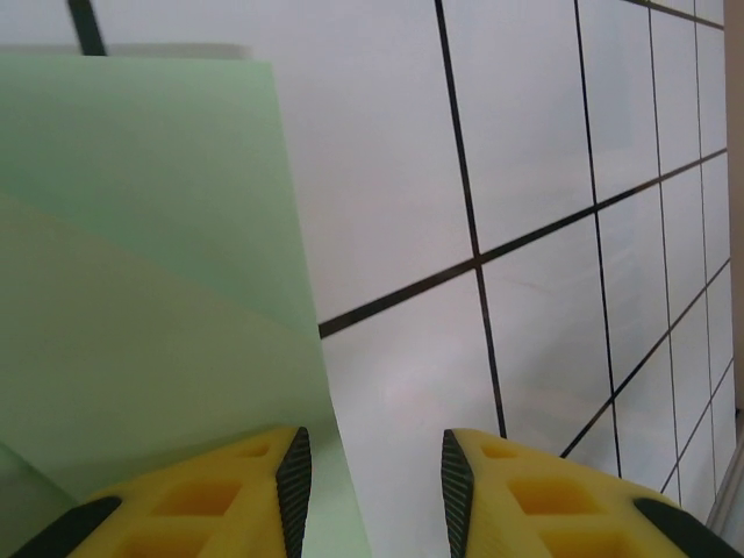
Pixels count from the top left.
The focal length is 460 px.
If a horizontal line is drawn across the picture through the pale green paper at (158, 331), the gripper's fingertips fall below it.
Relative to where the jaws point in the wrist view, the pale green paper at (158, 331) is 2.8 centimeters up.
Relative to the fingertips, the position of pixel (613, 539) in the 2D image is lower.
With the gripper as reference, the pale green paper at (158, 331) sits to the left.
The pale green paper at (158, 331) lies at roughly 8.2 centimeters from the camera.
